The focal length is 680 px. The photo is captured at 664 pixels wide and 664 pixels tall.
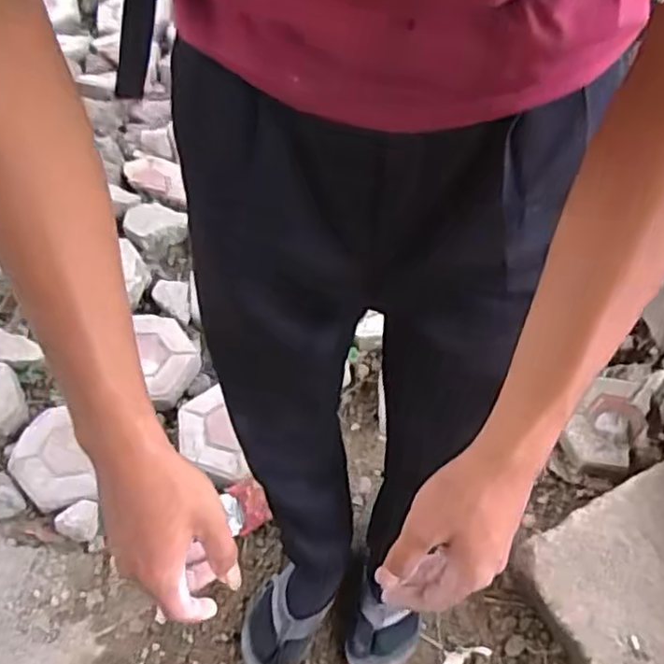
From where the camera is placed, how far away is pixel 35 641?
1.036 meters

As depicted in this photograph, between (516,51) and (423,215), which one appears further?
(423,215)

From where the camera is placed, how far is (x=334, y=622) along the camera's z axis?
1065 millimetres

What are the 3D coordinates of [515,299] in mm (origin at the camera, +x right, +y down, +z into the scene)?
(147, -23, 556)

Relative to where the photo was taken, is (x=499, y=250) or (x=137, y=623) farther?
(x=137, y=623)

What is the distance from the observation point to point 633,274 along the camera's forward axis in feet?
1.220

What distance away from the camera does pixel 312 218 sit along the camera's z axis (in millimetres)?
554

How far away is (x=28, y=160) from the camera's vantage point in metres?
0.372

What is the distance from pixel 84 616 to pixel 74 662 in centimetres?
7.1

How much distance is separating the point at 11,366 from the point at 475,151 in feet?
3.640

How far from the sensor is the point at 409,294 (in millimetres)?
593

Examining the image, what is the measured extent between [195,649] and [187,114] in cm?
82.8

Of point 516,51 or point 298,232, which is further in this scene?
point 298,232

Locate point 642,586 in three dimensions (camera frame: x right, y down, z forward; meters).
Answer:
(0.473, 0.388, 1.005)

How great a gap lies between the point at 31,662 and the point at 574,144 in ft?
3.437

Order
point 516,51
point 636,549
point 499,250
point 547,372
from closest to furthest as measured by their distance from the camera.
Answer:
point 547,372, point 516,51, point 499,250, point 636,549

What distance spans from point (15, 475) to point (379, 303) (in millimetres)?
851

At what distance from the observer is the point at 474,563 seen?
409mm

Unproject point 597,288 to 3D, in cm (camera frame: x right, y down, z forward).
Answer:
(14.5, -2.2, 37.9)

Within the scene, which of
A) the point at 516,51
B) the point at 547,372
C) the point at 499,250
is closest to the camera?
the point at 547,372

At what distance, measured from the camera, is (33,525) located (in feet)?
3.719

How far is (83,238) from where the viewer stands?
397 millimetres

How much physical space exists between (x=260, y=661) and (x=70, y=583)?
1.143 ft
